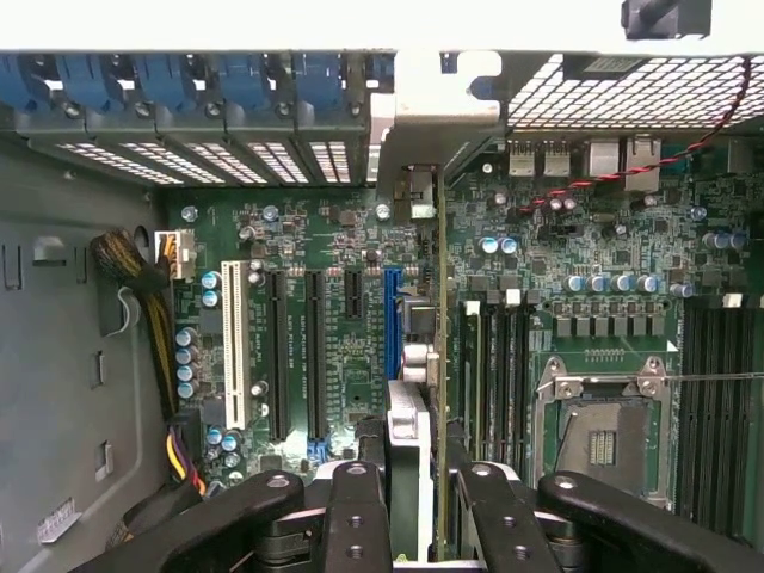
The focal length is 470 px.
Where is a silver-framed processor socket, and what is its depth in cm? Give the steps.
Pixel: (603, 435)
Endpoints: (533, 428), (669, 432)
Size in pixels = √((669 - 533)² + (432 - 428)²) = 136 px
Actual size ≈ 7.8 cm
Distance from the camera = focal length × actual size / size in pixels = 470 × 7.8 / 136 = 27.0 cm
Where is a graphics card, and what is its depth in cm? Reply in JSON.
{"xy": [412, 430], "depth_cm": 12.7}
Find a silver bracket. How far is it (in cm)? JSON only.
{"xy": [430, 114], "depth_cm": 9.6}
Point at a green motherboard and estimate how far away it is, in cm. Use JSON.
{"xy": [339, 357], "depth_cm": 25.1}
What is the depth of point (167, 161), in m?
0.178
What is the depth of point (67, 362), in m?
0.170
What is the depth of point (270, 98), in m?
0.131
